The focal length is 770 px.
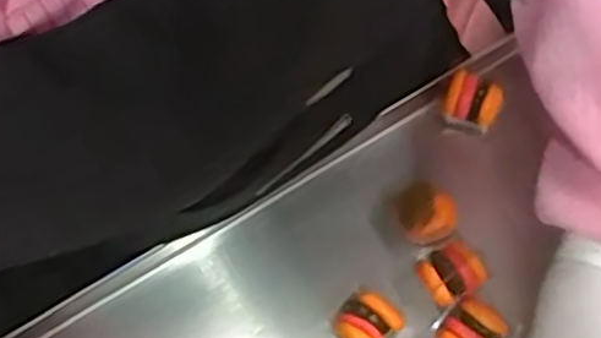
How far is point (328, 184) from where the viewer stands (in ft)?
2.11

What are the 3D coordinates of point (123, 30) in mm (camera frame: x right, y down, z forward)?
(-50, -40, 238)

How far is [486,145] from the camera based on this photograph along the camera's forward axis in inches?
19.87

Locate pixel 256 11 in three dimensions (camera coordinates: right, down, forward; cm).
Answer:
(-1.3, -4.9, 24.8)

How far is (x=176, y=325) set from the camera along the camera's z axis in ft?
2.06

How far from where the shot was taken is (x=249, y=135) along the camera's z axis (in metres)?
0.30

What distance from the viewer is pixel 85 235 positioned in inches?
12.10

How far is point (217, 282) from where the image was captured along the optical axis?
0.64 meters

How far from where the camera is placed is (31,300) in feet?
1.53

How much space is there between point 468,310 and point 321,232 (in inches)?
10.05

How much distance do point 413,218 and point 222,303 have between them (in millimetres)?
265

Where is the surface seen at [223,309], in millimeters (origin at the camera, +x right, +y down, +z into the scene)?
(-60, 114, 633)

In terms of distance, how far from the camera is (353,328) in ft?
1.30

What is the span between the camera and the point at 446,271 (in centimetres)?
39.9
